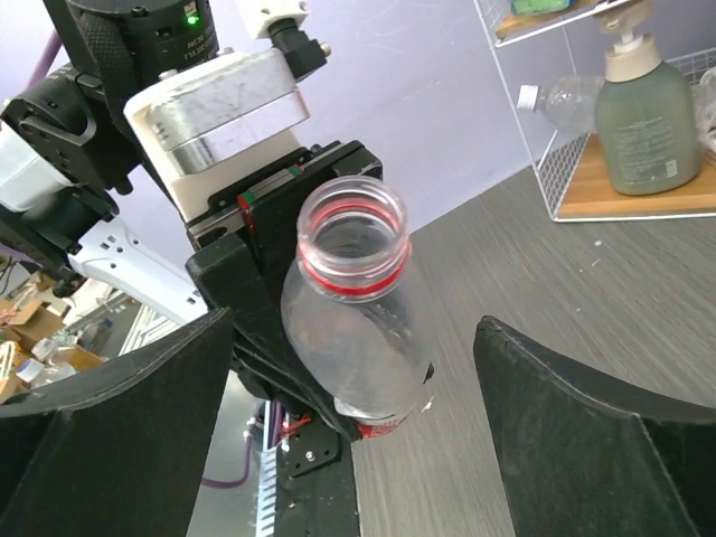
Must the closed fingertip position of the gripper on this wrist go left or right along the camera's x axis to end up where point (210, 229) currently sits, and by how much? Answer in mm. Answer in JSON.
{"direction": "left", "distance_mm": 56}

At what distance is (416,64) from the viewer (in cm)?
64.2

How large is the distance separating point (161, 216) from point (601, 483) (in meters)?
0.766

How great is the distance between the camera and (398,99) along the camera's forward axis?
668 millimetres

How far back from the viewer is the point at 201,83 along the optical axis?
0.398 feet

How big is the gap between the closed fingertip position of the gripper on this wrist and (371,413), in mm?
54

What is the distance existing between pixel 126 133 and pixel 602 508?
247mm

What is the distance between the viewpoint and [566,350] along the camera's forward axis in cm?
43.0

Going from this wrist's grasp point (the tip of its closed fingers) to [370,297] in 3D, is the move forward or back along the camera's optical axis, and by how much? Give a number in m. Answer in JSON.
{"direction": "back", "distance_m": 0.019}

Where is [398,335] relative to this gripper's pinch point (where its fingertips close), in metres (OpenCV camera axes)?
(0.017, 0.006, 0.005)

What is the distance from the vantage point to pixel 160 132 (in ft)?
0.414

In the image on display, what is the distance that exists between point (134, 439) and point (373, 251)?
0.079 metres

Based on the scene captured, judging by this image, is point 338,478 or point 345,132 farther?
point 345,132

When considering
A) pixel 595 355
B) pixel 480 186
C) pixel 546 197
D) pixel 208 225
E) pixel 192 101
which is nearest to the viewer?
pixel 192 101

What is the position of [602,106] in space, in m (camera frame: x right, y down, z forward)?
(0.253, -0.168, 0.452)

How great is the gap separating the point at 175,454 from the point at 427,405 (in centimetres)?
40.0

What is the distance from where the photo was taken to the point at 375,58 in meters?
0.632

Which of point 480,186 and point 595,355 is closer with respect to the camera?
point 595,355

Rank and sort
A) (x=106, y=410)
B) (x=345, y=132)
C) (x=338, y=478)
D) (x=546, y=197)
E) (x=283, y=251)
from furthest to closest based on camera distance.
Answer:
1. (x=345, y=132)
2. (x=546, y=197)
3. (x=338, y=478)
4. (x=283, y=251)
5. (x=106, y=410)

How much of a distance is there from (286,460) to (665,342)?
1.354 ft

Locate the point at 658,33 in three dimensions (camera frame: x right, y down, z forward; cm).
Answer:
(44.8, -35.2, 65.0)

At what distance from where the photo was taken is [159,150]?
13.9 centimetres

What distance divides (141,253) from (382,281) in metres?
0.411

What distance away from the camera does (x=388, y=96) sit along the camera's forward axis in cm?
66.5

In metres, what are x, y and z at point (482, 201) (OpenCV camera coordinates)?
(0.190, -0.102, 0.676)

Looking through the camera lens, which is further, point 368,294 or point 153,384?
point 368,294

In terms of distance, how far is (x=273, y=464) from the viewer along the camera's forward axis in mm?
525
